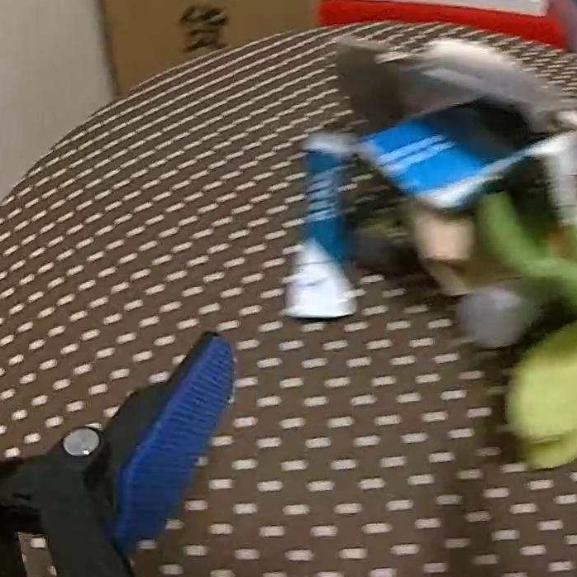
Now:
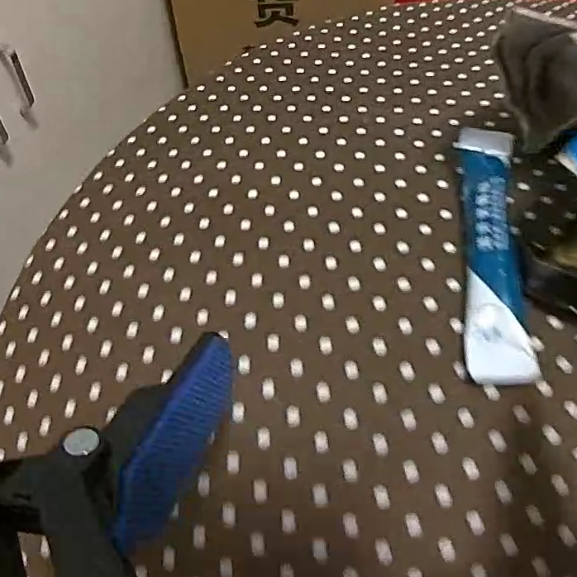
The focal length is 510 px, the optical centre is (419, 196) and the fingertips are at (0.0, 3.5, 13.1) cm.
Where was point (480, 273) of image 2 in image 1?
[312, 238]
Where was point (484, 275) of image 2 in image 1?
[315, 240]
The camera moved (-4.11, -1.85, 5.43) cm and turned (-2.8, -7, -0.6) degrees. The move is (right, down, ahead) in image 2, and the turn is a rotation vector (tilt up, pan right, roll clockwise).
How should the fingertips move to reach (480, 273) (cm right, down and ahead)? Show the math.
Match in image 1: (312, 238)
Lens distortion: small
With the camera's turn undone = (312, 238) rotated by (2.8, 7, 0.6) degrees = (376, 212)
Shift in x = 376 - 480 = -104 px
Pixels from centre = 376 - 419 = -43 px
Depth = (focal length * move right - pixels from centre * move ahead) / shift = (510 * (-4.11) - (-43) * 5.43) / (-104) = (-2096.1 - (-233.49)) / (-104) = -1862.61 / (-104) = 17.9 cm
Right of the camera = (x - centre x) * depth / focal length = (480 - 419) * 17.9 / 510 = 2.1 cm
Down from the camera = (y - centre y) * depth / focal length = (273 - 196) * 17.9 / 510 = 2.7 cm
Offset = (right, down, depth) - fingertips = (2.1, 2.7, 17.9) - (0.0, 3.5, 13.1) = (2.1, -0.8, 4.8) cm
Would closing now pinch that exact spot? no
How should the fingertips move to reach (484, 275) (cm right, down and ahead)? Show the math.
Match in image 1: (315, 240)
Lens distortion: small
With the camera's turn undone = (315, 240) rotated by (2.8, 7, 0.6) degrees = (379, 214)
Shift in x = 379 - 484 = -105 px
Pixels from centre = 379 - 419 = -40 px
Depth = (focal length * move right - pixels from centre * move ahead) / shift = (510 * (-4.11) - (-40) * 5.43) / (-105) = (-2096.1 - (-217.2)) / (-105) = -1878.9 / (-105) = 17.9 cm
Right of the camera = (x - centre x) * depth / focal length = (484 - 419) * 17.9 / 510 = 2.3 cm
Down from the camera = (y - centre y) * depth / focal length = (275 - 196) * 17.9 / 510 = 2.8 cm
Offset = (right, down, depth) - fingertips = (2.3, 2.8, 17.9) - (0.0, 3.5, 13.1) = (2.3, -0.7, 4.8) cm
Would closing now pinch that exact spot? no
